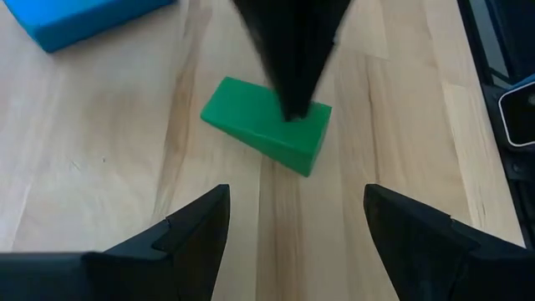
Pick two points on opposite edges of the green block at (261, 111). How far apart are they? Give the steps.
True span ≈ 6.1 cm
Edges: (217, 88), (321, 143)
Apparent span = √((321 − 217)² + (143 − 88)²) = 118 px
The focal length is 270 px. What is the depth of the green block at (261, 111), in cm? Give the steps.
Distance from the camera = focal length × true span ÷ apparent span = 270 × 6.1 ÷ 118 = 14.0 cm
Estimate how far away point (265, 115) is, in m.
0.14
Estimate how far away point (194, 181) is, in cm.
12.7
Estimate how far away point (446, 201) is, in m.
0.17
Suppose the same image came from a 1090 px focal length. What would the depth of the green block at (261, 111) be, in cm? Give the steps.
Distance from the camera = focal length × true span ÷ apparent span = 1090 × 6.1 ÷ 118 = 56.3 cm
